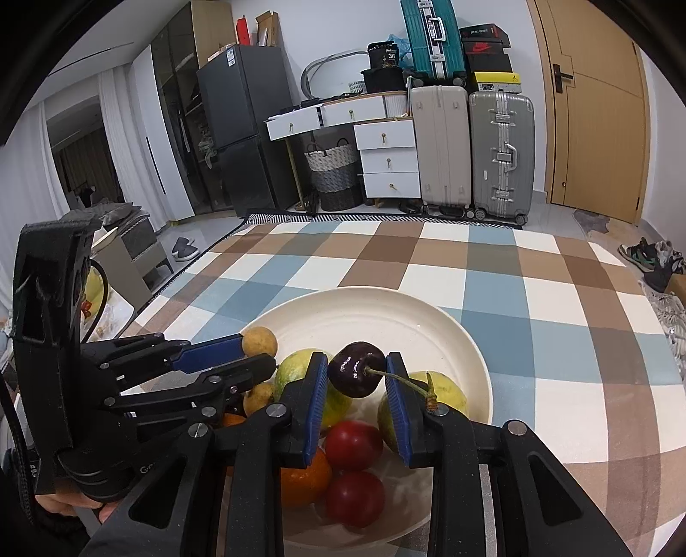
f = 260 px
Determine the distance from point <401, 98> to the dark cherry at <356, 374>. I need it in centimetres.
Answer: ~163.7 centimeters
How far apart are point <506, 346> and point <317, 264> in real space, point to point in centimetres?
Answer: ~24.8 centimeters
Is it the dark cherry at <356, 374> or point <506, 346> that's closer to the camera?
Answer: the dark cherry at <356, 374>
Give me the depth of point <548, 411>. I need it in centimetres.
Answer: ~14.0 centimeters
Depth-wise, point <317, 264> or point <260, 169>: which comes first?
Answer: point <317, 264>
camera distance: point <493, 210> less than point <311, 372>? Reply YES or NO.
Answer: NO
